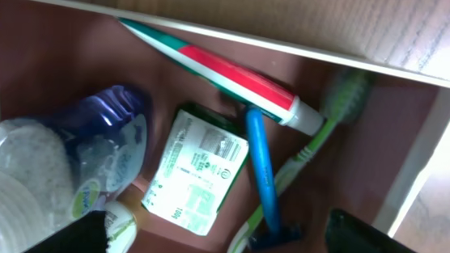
### Is the green toothbrush to the gripper's left or to its right?
right

### Is the toothpaste tube to the gripper's left or to its right?
right

### How far is the green toothbrush in front of your fingers, counting only the gripper's forward direction (centimetres)? Number only.
7.2

